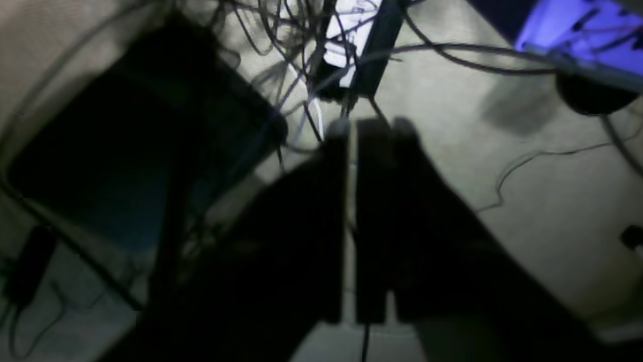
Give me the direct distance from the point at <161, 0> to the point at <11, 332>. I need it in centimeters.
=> About 78.5 cm apart.
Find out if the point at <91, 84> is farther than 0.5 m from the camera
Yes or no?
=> Yes.
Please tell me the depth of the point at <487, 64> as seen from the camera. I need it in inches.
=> I'd estimate 32.9 in.
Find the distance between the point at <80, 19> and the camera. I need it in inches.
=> Approximately 27.9 in.
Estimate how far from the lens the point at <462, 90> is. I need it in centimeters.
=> 85.8 cm or so.
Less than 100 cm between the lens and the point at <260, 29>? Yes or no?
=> Yes.
